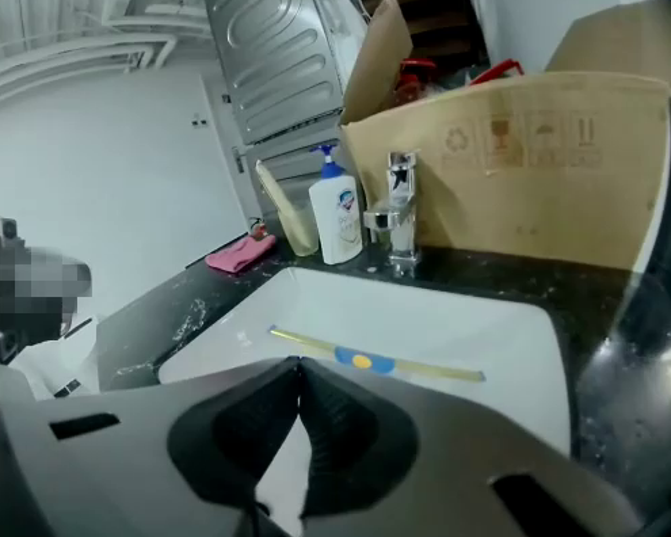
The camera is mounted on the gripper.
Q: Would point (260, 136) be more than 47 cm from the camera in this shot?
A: Yes.
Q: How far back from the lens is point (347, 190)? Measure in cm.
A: 31.8
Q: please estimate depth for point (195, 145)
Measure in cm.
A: 159.8
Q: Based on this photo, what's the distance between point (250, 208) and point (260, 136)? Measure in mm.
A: 1883
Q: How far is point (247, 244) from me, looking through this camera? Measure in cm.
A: 50.0
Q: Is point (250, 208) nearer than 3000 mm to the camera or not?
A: Yes.
